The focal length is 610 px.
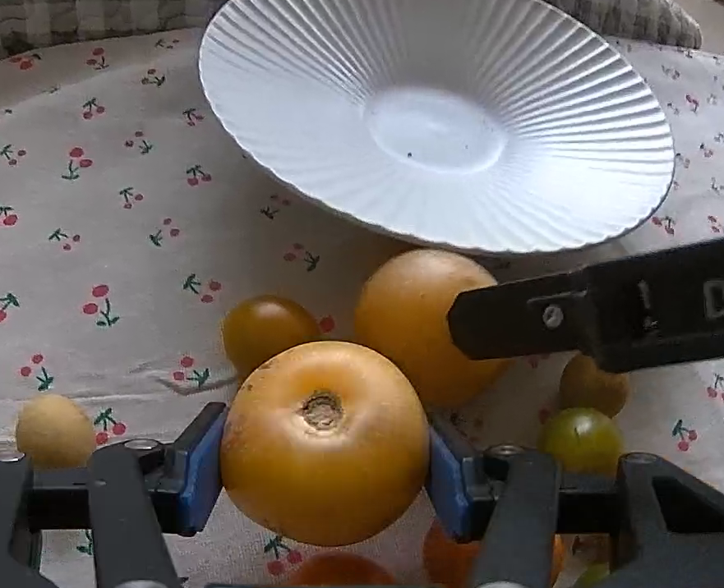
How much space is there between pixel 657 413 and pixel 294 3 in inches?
9.70

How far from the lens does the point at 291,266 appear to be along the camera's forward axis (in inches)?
8.86

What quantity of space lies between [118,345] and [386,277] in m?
0.093

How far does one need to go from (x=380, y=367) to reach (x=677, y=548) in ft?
0.262

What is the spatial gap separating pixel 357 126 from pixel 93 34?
16.0cm

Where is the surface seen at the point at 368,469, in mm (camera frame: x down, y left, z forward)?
(36, -2, 121)

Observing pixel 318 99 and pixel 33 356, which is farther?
pixel 318 99

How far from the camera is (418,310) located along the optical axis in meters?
0.169

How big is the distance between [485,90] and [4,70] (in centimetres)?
25.0

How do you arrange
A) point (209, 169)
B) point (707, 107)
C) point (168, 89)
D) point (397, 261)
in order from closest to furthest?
1. point (397, 261)
2. point (209, 169)
3. point (168, 89)
4. point (707, 107)

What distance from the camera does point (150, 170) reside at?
244mm

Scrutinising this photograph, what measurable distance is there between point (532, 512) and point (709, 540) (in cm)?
2.6

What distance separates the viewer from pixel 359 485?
0.120m

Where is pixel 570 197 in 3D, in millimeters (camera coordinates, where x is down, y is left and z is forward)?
(-38, -83, 231)

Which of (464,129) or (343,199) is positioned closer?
(343,199)

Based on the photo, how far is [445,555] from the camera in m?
0.152

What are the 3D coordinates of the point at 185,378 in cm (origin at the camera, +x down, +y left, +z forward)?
(2.8, 5.7, 19.2)

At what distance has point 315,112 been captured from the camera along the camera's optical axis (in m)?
0.251

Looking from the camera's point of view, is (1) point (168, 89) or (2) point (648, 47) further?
(2) point (648, 47)

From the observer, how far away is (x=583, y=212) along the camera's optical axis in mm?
220

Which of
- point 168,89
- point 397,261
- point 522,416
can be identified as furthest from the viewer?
point 168,89

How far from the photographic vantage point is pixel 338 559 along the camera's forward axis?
153mm

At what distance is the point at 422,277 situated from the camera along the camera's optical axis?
6.76 inches
